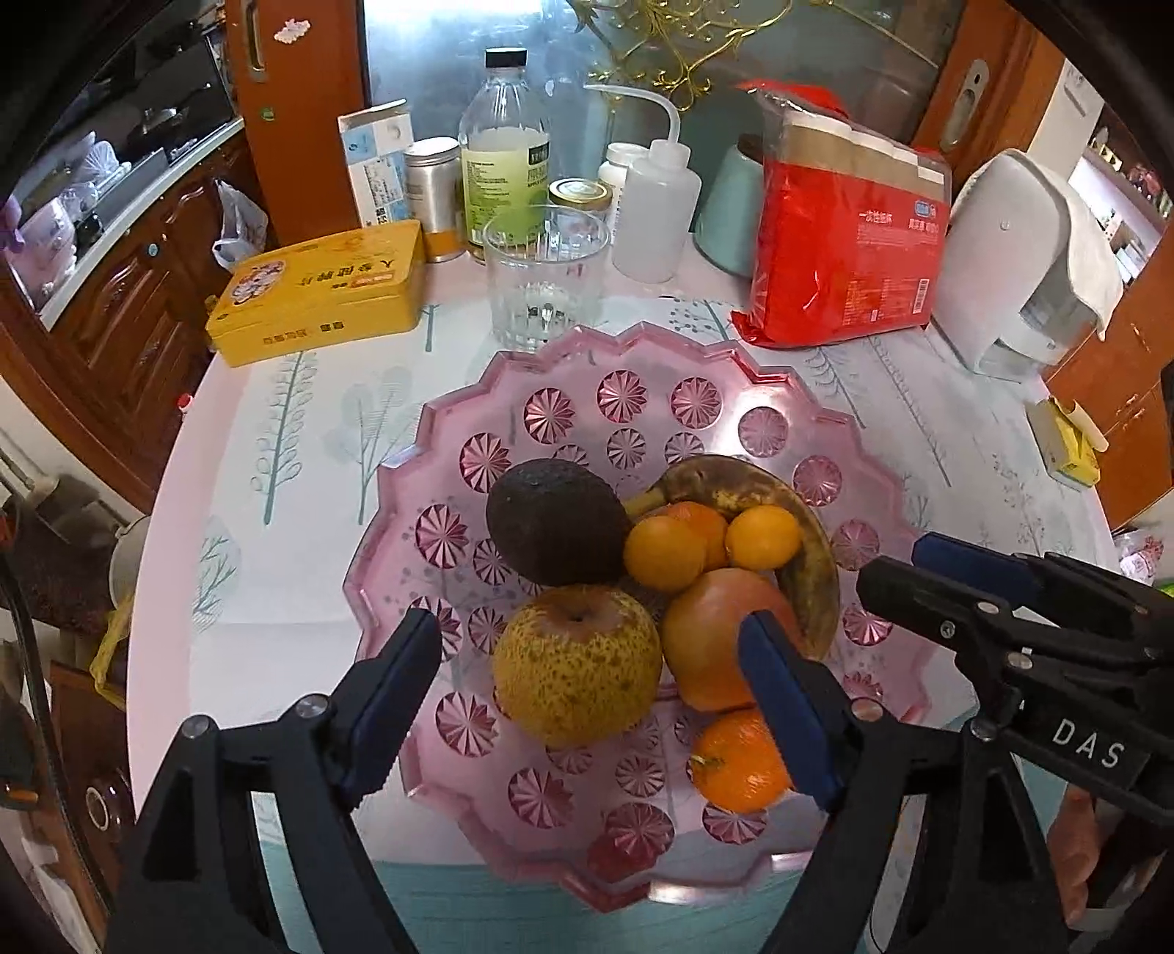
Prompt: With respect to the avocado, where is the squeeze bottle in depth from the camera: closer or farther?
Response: farther

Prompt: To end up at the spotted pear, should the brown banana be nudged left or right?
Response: left

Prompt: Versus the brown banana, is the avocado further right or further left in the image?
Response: left

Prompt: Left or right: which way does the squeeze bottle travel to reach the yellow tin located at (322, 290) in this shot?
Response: left

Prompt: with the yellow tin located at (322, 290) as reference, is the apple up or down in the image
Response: down

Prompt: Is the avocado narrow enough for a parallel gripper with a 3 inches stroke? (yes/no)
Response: yes

